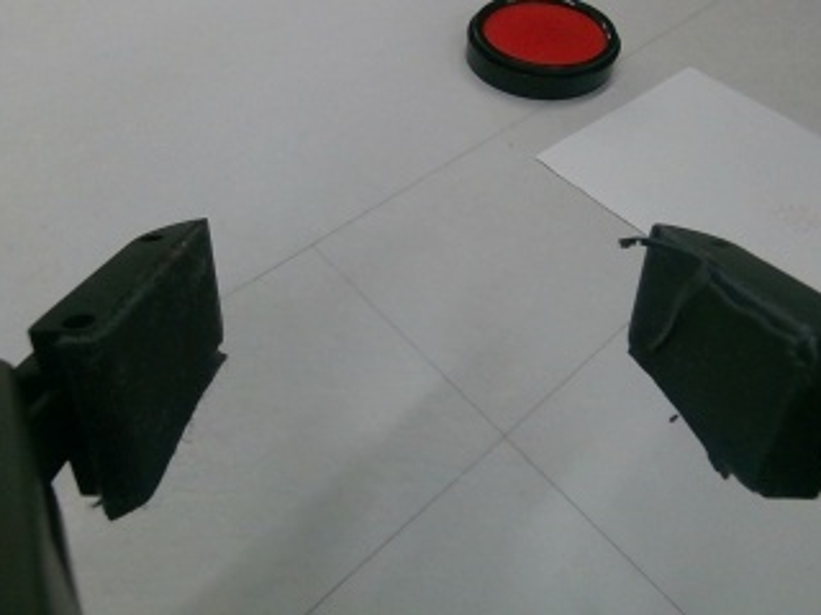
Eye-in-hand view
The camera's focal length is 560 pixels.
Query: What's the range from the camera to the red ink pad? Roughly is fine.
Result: 246 mm
